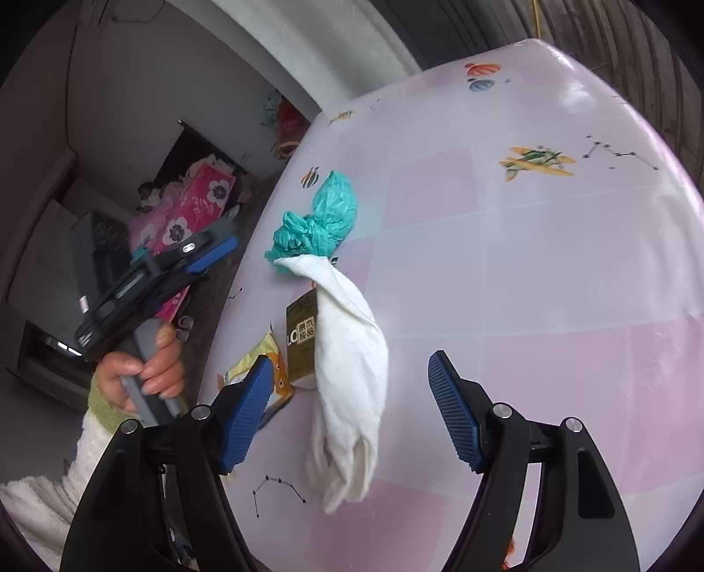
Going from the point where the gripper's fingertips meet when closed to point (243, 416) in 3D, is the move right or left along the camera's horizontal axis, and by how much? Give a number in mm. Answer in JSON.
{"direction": "left", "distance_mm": 36}

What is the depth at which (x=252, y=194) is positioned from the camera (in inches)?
88.40

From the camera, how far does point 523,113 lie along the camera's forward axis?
21.1cm

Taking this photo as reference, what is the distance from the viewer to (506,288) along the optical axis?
161 mm

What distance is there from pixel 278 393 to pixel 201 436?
0.186 m

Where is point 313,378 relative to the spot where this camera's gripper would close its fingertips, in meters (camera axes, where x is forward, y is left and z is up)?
(0.072, 0.028, -0.032)

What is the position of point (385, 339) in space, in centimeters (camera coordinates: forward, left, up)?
(20.4, -2.8, -3.8)

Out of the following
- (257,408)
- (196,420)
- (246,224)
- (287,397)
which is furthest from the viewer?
(246,224)

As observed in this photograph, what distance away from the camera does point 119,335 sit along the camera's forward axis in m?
0.165

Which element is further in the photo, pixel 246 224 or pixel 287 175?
pixel 246 224

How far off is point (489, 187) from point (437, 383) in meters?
0.186

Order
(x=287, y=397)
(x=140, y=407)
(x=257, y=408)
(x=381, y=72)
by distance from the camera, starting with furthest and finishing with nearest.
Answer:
1. (x=381, y=72)
2. (x=287, y=397)
3. (x=140, y=407)
4. (x=257, y=408)

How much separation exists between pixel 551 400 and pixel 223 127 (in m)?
2.313

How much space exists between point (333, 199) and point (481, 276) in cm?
16.7

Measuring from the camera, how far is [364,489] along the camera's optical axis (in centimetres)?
14.9

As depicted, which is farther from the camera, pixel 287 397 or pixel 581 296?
pixel 287 397

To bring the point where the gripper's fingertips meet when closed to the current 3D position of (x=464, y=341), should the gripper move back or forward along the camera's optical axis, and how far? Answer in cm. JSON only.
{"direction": "forward", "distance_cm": 3.6}

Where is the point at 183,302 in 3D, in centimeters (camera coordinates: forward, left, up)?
(186.0, 129.9, -10.1)

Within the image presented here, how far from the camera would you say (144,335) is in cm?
18.8

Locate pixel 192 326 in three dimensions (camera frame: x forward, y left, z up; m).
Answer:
(1.815, 1.193, -0.275)

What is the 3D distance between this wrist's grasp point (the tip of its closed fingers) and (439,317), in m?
0.086

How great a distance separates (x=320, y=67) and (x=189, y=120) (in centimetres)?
165.4

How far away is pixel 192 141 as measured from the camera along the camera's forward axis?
5.943 ft

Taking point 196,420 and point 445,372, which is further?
point 445,372

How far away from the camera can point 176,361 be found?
21.0 centimetres

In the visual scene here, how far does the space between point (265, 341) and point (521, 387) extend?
241 mm

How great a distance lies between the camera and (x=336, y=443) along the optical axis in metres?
0.157
